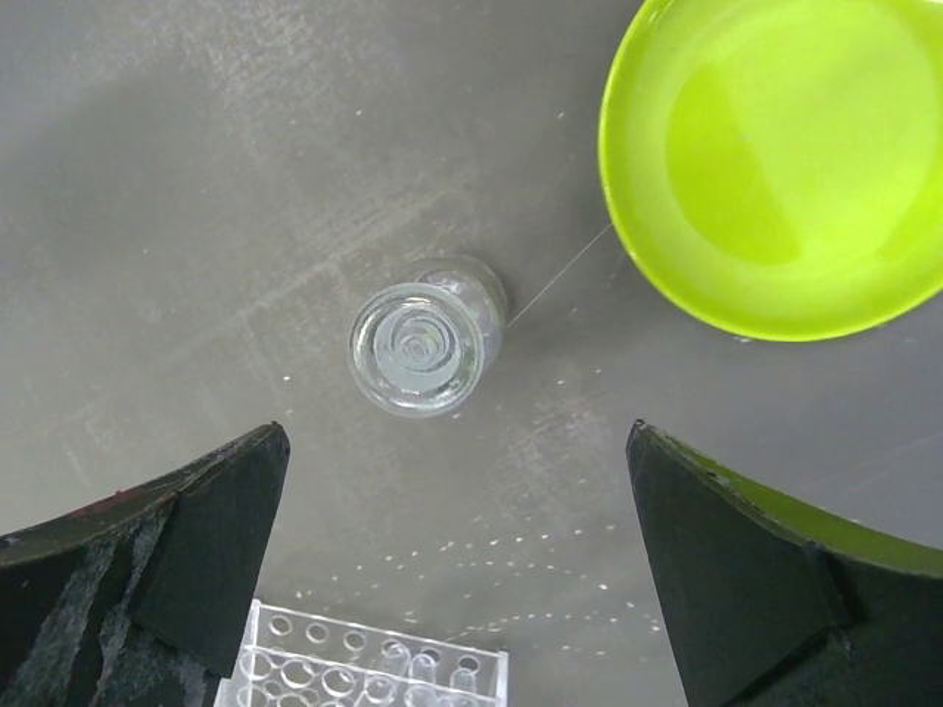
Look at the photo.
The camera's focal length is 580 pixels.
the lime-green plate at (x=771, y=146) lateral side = right
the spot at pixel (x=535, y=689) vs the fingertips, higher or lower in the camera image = lower
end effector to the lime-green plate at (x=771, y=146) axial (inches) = 4.7
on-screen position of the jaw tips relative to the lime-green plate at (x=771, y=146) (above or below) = below
